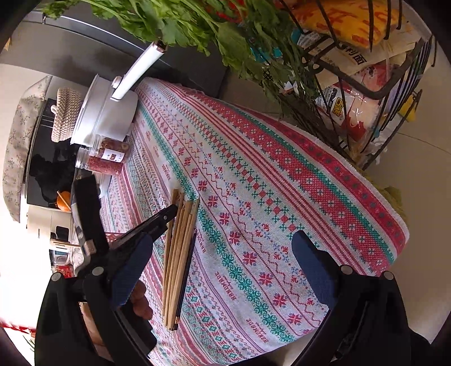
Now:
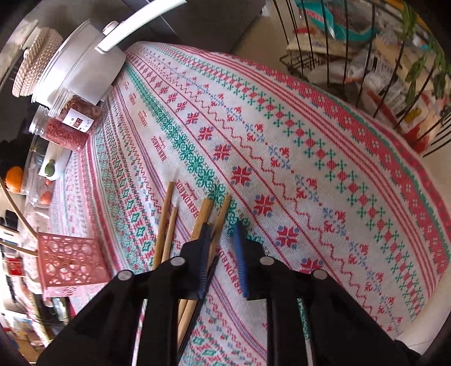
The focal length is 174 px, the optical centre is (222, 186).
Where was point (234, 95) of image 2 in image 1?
[199, 133]
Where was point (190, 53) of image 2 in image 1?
[178, 96]
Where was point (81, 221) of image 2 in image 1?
[125, 225]
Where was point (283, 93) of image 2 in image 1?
[224, 127]
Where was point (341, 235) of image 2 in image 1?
[249, 217]
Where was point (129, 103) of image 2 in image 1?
[146, 139]
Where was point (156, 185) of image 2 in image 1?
[166, 195]
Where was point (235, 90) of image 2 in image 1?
[200, 130]
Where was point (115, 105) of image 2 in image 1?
[138, 140]
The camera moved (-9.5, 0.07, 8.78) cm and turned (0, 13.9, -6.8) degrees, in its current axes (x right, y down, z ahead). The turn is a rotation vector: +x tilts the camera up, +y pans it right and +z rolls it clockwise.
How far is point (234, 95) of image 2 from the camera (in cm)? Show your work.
Match in image 1: (199, 133)
Lens distortion: too large to triangulate
Depth by eye ≈ 14.9 cm
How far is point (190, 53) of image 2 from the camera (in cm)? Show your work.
Match in image 1: (178, 96)
Lens distortion: too large to triangulate
Depth by eye ≈ 20.6 cm
